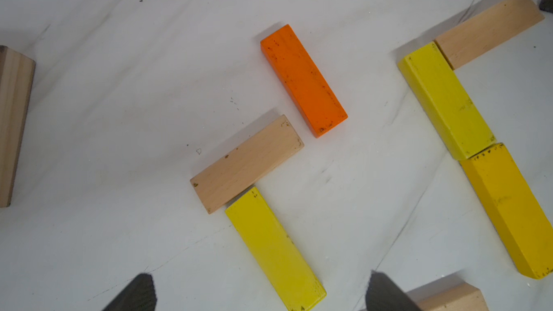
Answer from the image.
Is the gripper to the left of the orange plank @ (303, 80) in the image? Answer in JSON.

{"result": true}

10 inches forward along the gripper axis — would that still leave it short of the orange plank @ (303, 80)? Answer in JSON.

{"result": false}

